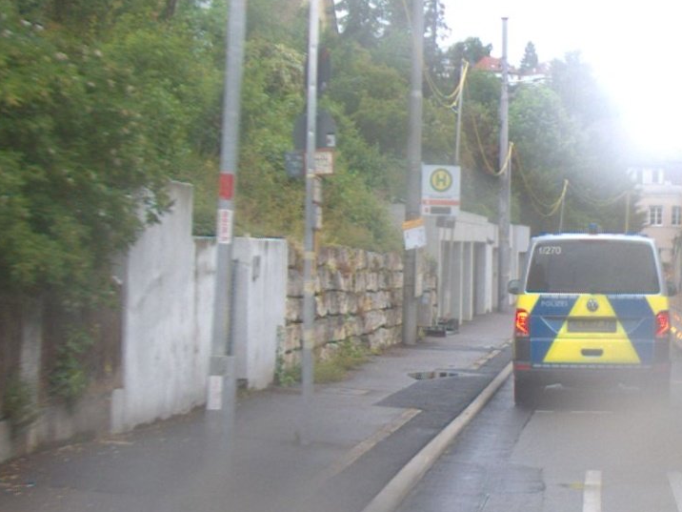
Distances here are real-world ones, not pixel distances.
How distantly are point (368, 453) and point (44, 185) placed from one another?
3220mm

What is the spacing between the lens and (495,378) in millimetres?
20195

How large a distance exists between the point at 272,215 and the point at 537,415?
676 centimetres

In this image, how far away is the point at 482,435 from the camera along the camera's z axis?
45.9ft

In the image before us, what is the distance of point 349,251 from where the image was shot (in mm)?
24746

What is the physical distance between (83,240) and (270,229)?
8954mm

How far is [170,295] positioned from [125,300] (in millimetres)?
1869

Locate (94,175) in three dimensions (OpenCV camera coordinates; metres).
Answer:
(-1.62, -0.51, 10.57)

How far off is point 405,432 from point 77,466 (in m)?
3.94

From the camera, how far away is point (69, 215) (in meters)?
10.4

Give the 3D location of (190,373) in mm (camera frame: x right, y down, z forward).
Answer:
(-1346, 1015, 14281)

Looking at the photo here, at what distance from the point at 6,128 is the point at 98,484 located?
2.16 meters

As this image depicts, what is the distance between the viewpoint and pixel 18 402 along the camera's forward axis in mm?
10265

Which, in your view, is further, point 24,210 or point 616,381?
point 616,381

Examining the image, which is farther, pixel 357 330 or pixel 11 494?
pixel 357 330

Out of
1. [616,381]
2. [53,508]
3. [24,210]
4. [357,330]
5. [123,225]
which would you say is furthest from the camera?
[357,330]

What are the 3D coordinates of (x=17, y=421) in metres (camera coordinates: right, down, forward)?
(-2.06, 1.02, 10.30)

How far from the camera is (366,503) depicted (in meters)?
9.47

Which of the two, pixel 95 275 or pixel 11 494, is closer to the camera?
pixel 11 494

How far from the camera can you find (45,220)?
10303mm

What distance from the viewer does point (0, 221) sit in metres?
9.36

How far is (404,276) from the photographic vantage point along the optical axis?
103ft

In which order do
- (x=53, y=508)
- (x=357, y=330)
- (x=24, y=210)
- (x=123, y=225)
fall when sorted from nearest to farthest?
(x=53, y=508) < (x=24, y=210) < (x=123, y=225) < (x=357, y=330)
